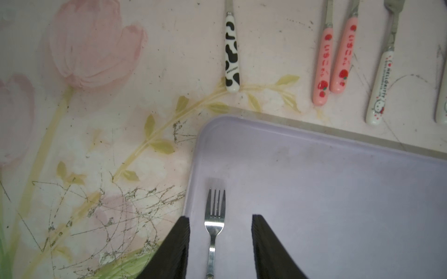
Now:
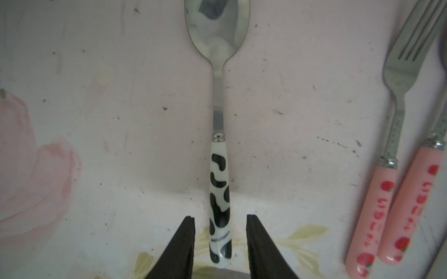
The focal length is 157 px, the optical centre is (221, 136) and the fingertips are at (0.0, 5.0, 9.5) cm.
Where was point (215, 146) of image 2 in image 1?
[228, 18]
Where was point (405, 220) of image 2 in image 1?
[343, 59]
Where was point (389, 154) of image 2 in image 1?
[328, 22]
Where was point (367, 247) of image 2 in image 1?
[322, 77]
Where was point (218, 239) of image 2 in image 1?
[231, 70]
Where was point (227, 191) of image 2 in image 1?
[235, 44]
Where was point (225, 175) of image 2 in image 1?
[234, 33]
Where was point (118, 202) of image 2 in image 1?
[168, 61]
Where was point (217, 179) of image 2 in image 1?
[230, 35]
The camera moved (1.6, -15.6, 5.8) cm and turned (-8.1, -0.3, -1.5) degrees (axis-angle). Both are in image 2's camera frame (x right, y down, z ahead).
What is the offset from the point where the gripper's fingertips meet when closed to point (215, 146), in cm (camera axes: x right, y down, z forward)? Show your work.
In image 1: (228, 18)
Lens distortion: small, but non-square pixels can throw off triangulation
Depth by eye ≈ 10.2 cm
Right of the camera = (x − centre x) × depth ÷ focal length = (215 − 221) × 10.2 ÷ 157 = -0.4 cm
Down from the camera = (y − centre y) × depth ÷ focal length = (146 − 136) × 10.2 ÷ 157 = 0.6 cm
From the fingertips = (right, down, depth) − fingertips = (-0.4, 0.6, 10.2) − (0.0, 5.0, 9.5) = (-0.4, -4.4, 0.7) cm
Would the fingertips close on that exact spot? no
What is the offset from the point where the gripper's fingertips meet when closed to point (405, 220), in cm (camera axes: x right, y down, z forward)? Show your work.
In image 1: (343, 59)
Lens distortion: small
With the camera's turn undone = (343, 59) rotated by (8.1, 0.3, 1.5) degrees = (357, 32)
Parallax in y = 32 − 220 = -188 px
Pixels from centre = 32 − 136 = -104 px
Depth = (focal length × move down − pixels from centre × move ahead) ÷ parallax = (157 × (-15.6) − (-104) × 5.8) ÷ (-188) = (-2449.2 − (-603.2)) ÷ (-188) = -1846 ÷ (-188) = 9.8 cm
Right of the camera ≈ 11.6 cm
Down from the camera ≈ 5.0 cm
From the fingertips = (right, down, depth) − fingertips = (11.6, 5.0, 9.8) − (0.0, 5.0, 9.5) = (11.6, 0.0, 0.3) cm
Would the fingertips close on that exact spot? no
